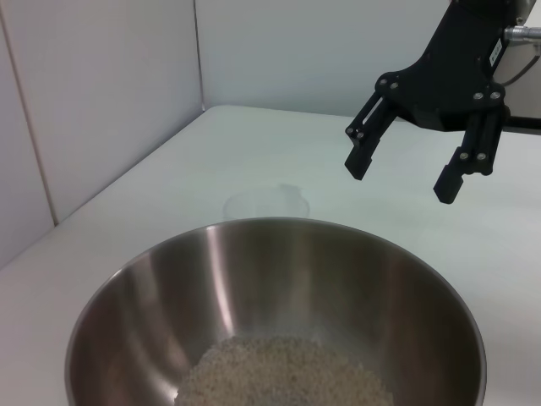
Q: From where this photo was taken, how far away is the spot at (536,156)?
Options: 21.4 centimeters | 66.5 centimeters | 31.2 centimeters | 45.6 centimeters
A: 66.5 centimeters
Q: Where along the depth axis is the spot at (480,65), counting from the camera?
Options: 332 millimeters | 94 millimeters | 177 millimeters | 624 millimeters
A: 332 millimeters
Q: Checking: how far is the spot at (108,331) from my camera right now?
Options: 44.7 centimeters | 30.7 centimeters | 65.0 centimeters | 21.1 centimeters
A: 30.7 centimeters
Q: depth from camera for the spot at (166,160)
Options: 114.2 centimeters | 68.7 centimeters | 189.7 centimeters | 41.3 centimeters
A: 68.7 centimeters
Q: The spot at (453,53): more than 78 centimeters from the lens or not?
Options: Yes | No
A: No
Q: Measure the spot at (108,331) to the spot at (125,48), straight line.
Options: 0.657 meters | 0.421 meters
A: 0.421 meters
